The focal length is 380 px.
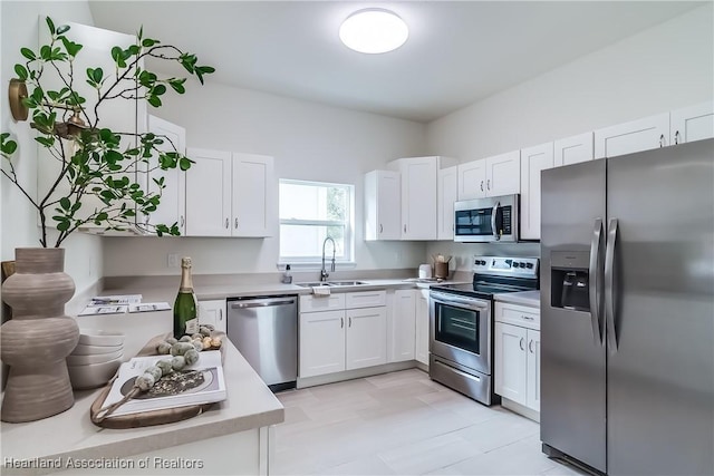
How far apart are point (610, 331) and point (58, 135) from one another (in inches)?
98.3

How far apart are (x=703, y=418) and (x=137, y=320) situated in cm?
261

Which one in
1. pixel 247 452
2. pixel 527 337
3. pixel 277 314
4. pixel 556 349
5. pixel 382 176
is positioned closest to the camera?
pixel 247 452

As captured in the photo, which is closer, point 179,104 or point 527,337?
point 527,337

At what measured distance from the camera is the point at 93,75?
3.03ft

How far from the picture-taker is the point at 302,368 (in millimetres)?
3416

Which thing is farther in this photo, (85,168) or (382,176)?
(382,176)

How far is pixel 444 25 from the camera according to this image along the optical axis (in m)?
2.66

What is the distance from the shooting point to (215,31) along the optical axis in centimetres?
278

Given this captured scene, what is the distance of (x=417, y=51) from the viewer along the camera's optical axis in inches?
119

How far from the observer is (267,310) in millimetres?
3258

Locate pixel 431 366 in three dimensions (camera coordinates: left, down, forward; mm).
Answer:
(-721, 1247, 3682)

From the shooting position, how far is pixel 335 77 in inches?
138

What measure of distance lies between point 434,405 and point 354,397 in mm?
680

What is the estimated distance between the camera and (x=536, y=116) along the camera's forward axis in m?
3.53

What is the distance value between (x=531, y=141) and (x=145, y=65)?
3515 millimetres

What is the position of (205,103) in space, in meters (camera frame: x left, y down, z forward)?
(1.44, -1.29, 3.62)

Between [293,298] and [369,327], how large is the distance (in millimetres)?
842

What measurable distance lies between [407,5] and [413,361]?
3274mm

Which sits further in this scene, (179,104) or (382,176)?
(382,176)

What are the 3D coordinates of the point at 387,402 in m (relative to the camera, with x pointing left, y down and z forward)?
(-0.26, 1.37, 3.15)

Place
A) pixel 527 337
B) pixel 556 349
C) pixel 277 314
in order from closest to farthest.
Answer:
pixel 556 349 < pixel 527 337 < pixel 277 314

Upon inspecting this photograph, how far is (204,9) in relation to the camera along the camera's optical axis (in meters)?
2.51
